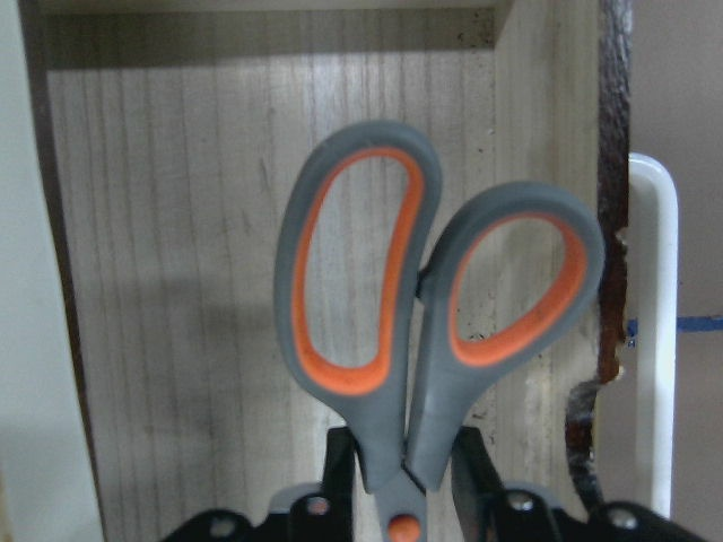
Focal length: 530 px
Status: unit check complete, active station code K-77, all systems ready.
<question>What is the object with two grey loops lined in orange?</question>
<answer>It is a pair of scissors.</answer>
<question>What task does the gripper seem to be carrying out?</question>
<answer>Picking up or placing scissors</answer>
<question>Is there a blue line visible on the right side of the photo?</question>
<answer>Yes, there is</answer>
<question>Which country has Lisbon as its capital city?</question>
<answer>Lisbon is the capital of Portugal.</answer>
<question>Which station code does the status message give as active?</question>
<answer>The active station code is K-77.</answer>
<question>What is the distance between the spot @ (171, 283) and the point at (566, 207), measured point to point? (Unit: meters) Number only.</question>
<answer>0.155</answer>
